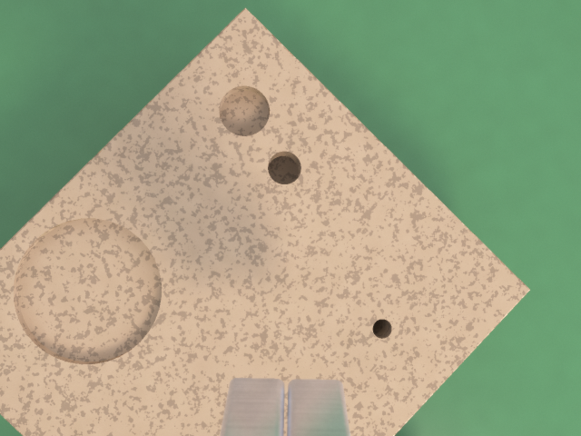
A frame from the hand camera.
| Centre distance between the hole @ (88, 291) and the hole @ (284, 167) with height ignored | 66 mm |
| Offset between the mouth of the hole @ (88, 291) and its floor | 3 mm |
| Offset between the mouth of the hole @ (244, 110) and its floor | 5 mm |
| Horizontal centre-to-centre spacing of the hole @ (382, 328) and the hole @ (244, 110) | 75 mm |
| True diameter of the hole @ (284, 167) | 10 mm |
